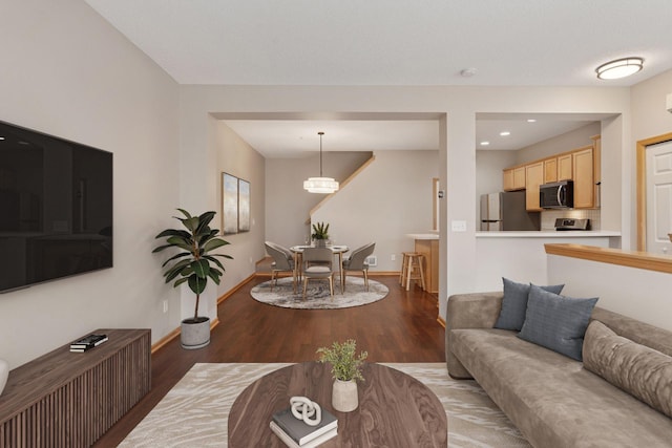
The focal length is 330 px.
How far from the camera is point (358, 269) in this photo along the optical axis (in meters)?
5.45

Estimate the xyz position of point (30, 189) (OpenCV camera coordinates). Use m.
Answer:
(-1.63, -0.18, 1.77)

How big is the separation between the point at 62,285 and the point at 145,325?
105cm

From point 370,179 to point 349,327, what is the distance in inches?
160

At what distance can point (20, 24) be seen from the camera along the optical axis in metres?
1.80

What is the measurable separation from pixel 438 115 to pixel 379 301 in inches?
106

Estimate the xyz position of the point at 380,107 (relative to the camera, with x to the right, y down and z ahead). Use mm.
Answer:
(495, -1294, 3695)

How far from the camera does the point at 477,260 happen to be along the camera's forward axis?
3.99 metres

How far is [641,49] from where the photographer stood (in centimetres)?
295

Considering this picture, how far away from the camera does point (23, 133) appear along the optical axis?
5.65 ft

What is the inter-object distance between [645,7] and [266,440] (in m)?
3.57

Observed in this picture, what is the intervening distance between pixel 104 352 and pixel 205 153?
2.27 meters

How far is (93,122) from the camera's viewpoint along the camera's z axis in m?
2.36

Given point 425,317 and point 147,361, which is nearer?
point 147,361

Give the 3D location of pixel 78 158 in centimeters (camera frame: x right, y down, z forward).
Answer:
(-164, -41, 211)

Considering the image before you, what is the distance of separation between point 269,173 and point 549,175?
5841 mm

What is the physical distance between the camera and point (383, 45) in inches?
113

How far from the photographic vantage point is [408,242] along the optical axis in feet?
23.7

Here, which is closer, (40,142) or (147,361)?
(40,142)

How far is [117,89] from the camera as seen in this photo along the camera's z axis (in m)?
2.62

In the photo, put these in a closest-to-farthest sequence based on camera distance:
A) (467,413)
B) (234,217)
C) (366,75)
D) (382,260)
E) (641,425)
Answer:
(641,425) < (467,413) < (366,75) < (234,217) < (382,260)

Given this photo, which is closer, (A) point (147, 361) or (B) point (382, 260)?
(A) point (147, 361)

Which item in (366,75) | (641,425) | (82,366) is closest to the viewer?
(641,425)
